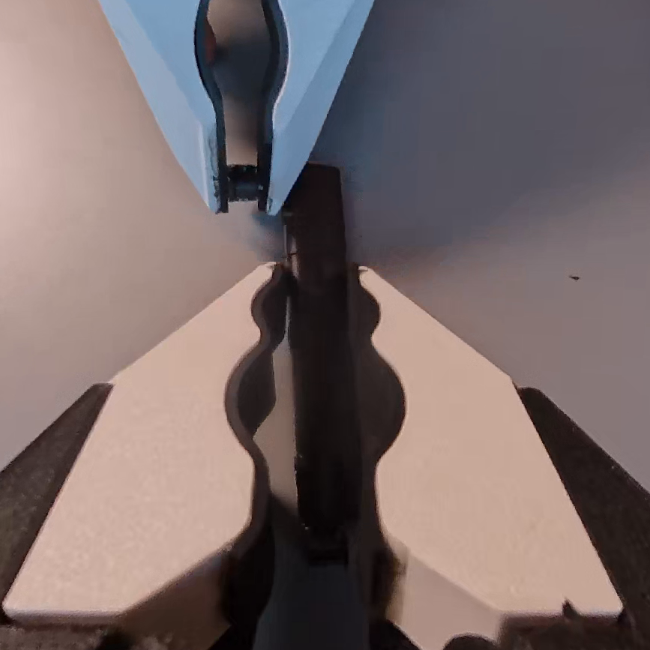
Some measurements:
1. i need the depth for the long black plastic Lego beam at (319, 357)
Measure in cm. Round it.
The camera is 15 cm from the long black plastic Lego beam at (319, 357).
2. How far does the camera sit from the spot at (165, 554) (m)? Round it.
About 0.07 m from the camera.
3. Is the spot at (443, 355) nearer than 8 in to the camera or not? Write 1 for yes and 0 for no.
1
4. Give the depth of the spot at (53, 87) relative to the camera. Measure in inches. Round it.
Its depth is about 7 in.
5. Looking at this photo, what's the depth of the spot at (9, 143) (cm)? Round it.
17 cm from the camera.
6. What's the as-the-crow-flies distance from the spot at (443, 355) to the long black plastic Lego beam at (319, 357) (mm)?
Straight line: 49 mm.
